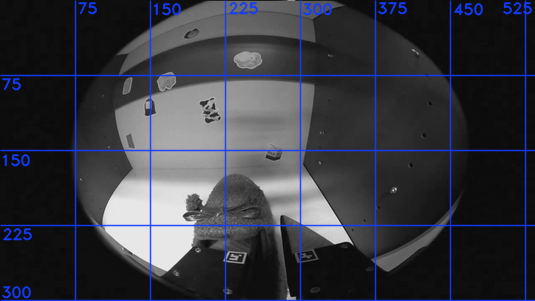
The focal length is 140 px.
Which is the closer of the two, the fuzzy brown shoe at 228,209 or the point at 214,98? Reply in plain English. That would be the fuzzy brown shoe at 228,209.
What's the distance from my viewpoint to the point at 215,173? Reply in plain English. I'd estimate 28.2 cm.
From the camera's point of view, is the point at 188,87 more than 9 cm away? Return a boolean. true
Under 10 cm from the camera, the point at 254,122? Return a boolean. false
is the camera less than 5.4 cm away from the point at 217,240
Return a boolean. false
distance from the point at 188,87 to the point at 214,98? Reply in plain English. Just about 6.1 cm.
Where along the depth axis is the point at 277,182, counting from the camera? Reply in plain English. It's about 26.3 cm away.
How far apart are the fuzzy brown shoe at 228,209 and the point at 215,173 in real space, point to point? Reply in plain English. Just about 19.3 cm.
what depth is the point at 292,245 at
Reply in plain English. 7.5 cm or so.
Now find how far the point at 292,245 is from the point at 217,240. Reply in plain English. Close to 5.7 cm.
